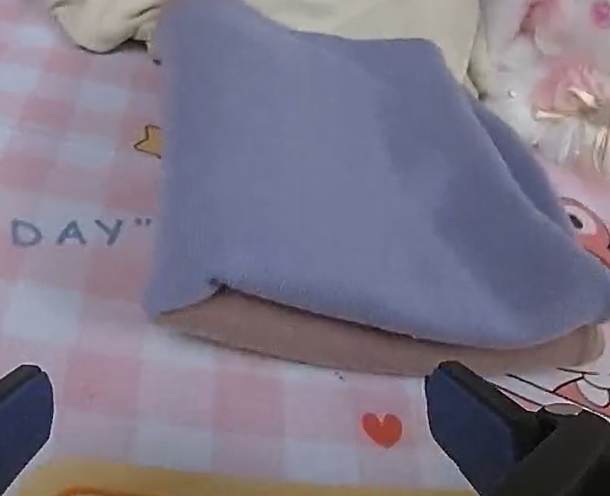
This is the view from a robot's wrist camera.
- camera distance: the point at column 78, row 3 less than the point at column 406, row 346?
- No.
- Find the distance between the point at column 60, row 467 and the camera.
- The distance from the camera to the point at column 60, row 467 is 20.1 cm.
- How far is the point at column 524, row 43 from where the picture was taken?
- The camera is separated from the point at column 524, row 43 by 43.7 cm.
